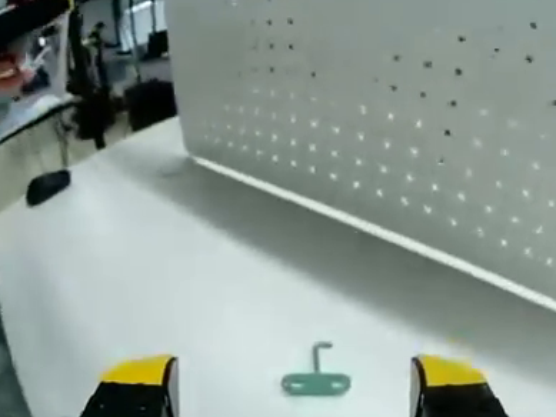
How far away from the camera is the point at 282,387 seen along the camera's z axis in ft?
0.594

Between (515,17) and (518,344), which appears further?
(518,344)

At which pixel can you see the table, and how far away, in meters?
(145,280), 0.268 meters

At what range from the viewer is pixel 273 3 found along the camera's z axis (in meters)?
0.244

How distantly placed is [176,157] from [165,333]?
33.5 cm

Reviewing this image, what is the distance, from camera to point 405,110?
0.222 meters

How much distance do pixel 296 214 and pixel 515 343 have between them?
26.3 cm

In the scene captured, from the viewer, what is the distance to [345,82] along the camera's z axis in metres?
0.244

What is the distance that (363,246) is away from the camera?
292mm

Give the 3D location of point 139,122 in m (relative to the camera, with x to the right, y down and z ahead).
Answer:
(-1.285, -0.803, 2.520)

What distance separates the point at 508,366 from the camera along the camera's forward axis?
163mm

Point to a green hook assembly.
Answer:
[316, 382]

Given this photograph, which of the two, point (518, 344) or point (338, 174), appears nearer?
point (518, 344)

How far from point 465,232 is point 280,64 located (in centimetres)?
23.6

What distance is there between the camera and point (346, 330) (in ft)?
0.708

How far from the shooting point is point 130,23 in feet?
13.029

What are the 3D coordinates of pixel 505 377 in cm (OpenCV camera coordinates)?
(17.3, 12.9, 15.6)

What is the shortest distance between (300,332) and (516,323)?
0.195m

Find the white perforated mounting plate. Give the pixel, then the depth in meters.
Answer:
[475,109], 0.182 meters

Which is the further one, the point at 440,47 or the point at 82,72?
the point at 82,72
